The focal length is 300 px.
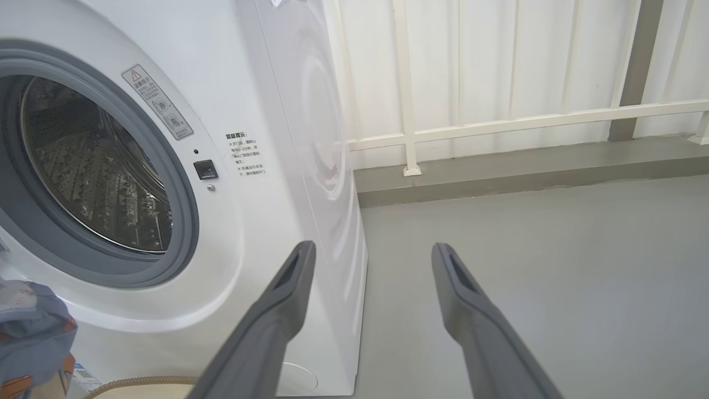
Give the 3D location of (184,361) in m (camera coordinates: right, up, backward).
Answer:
(-0.281, -0.269, -0.485)

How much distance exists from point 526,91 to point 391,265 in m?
0.796

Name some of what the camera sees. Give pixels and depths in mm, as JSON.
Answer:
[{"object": "white railing", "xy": [520, 124], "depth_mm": 1029}]

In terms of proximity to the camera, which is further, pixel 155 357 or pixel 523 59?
pixel 523 59

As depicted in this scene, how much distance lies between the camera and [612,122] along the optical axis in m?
1.087

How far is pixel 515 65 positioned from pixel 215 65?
1.035 meters

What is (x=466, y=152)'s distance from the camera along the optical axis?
3.961ft

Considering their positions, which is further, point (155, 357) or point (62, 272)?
point (155, 357)

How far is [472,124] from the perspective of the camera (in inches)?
41.44

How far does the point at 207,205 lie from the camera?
0.358m

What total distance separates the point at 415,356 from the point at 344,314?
0.187m

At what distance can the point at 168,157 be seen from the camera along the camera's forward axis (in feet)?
1.092

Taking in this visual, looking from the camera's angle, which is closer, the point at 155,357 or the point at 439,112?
the point at 155,357

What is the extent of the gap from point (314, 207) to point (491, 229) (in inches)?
26.38

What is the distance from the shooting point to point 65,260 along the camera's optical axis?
427 mm

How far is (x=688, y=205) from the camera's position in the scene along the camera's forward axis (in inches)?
30.81

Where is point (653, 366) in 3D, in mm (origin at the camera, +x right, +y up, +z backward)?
(505, -282, -447)

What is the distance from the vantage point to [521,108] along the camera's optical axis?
1.050m
